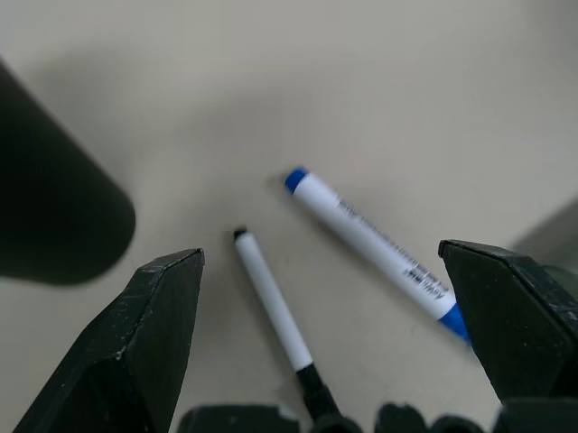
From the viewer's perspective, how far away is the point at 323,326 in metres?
0.164

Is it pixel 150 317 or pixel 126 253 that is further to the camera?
pixel 126 253

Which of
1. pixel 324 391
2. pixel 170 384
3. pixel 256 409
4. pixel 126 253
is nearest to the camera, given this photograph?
pixel 256 409

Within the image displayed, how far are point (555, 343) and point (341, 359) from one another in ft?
0.354

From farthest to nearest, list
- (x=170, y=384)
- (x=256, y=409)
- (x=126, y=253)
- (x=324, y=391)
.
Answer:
(x=126, y=253)
(x=324, y=391)
(x=170, y=384)
(x=256, y=409)

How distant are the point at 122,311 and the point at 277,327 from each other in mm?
104

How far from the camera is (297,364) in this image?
153 mm

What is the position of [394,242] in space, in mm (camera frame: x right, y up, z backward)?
(52, -12, -176)

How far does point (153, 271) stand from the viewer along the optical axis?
7.6cm

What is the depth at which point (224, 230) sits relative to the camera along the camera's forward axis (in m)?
0.183

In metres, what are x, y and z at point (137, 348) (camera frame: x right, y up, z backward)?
(-0.026, -0.022, -0.061)

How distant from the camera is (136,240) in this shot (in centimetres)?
18.4

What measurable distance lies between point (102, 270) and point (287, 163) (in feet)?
0.359

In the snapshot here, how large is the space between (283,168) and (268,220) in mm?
31

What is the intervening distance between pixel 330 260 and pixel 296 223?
0.083 ft

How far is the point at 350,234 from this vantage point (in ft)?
0.569

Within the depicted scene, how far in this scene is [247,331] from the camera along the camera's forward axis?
0.163 meters

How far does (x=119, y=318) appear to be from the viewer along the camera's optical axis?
0.063m

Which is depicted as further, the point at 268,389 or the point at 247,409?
the point at 268,389

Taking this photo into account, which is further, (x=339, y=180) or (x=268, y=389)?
(x=339, y=180)

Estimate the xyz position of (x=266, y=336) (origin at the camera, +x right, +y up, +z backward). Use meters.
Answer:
(-0.010, -0.054, -0.162)

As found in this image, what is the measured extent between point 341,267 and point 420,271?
0.036 meters

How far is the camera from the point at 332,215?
6.91 inches
